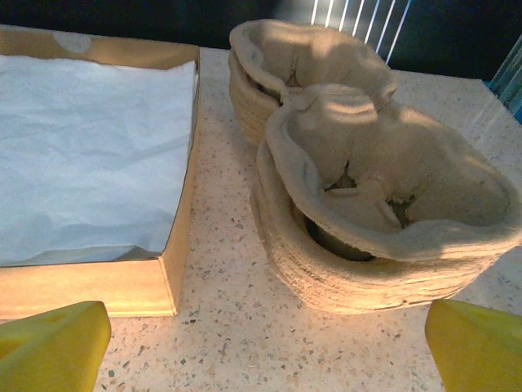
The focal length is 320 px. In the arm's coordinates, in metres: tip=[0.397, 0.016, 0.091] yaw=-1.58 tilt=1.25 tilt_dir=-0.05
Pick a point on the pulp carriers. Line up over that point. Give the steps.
Pulp carriers: at (383, 221)
Going straight down, the gripper lands: below the image
Offset right in the image ≈ 0.067 m
Offset up in the image ≈ 0.072 m
Image right, in the arm's axes = (cos(yaw), sin(yaw)) = (cos(-1.58), sin(-1.58)) = (-0.009, -1.000)
Image up, in the arm's axes = (-sin(yaw), cos(yaw)) = (1.000, -0.009)
Move = offset right × image right + offset up × image up = 0.067 × (-0.009, -1.000) + 0.072 × (1.000, -0.009) = (0.071, -0.068) m
Target = tip + move = (0.397, 0.016) + (0.071, -0.068) = (0.468, -0.052) m
Distance to move = √(0.071² + (-0.068)²) = 0.098 m
Lined up to begin with (within 0.02 m)? 0.098 ≥ 0.02, so no
